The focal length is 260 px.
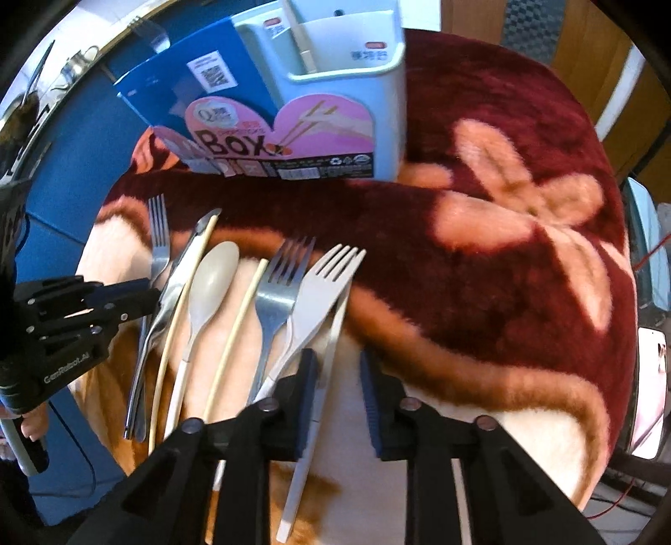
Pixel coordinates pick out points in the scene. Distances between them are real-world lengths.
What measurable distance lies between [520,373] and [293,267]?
13.6cm

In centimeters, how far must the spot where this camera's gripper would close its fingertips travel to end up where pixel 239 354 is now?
5.6

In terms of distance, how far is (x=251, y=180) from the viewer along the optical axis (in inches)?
6.51

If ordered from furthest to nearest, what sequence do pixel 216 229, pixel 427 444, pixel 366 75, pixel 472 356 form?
pixel 216 229, pixel 472 356, pixel 366 75, pixel 427 444

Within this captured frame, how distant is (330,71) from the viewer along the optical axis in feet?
0.266

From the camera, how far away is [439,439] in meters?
0.061

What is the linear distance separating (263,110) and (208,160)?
0.267 ft

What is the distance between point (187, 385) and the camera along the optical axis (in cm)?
13.7

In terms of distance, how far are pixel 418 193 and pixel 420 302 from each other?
6.5 cm

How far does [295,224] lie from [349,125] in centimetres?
6.6

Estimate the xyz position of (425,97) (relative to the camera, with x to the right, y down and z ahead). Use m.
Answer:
(0.075, -0.163, 0.162)

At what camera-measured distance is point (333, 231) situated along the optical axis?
0.142 metres

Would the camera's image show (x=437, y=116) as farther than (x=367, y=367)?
Yes

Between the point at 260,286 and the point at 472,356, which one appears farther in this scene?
the point at 260,286

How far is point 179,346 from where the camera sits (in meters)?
0.145

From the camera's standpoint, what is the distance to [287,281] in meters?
0.136

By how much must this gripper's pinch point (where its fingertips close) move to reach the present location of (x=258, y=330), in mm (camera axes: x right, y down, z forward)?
(-44, -15, 7)

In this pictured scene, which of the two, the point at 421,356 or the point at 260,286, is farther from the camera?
the point at 260,286

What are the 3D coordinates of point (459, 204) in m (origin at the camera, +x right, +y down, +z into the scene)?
(0.071, -0.050, 0.131)

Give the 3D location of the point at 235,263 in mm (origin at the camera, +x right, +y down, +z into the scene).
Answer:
(-61, -17, 146)

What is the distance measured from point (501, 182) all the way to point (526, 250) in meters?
0.065

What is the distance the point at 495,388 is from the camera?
104 millimetres

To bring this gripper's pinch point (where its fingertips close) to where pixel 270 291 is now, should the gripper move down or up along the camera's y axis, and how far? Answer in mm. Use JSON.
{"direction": "up", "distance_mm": 37}

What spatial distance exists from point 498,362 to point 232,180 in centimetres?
21.0

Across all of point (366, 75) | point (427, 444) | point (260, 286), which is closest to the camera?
point (427, 444)

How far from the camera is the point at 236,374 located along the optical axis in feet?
0.435

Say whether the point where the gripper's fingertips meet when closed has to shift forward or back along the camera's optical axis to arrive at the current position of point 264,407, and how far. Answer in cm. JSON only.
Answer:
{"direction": "back", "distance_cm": 5.3}
